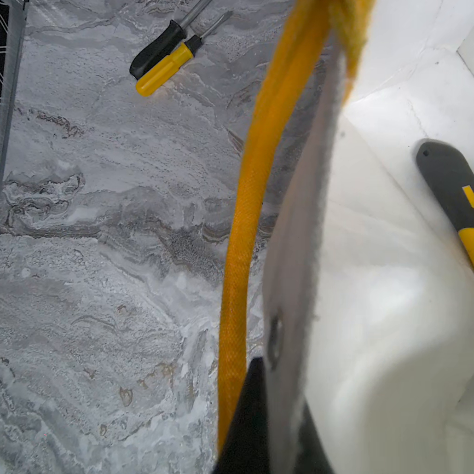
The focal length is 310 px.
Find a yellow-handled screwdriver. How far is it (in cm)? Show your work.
Pixel: (169, 64)
Endpoints: (138, 92), (231, 11)
Size in pixels = sqrt((231 - 138)^2 + (92 - 11)^2) = 123 px
Real size: about 14.0 cm
Depth = focal length * real size / size in pixels = 310 * 14.0 / 123 = 35.3 cm
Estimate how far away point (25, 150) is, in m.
0.380
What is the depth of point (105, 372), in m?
0.301
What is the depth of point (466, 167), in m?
0.257
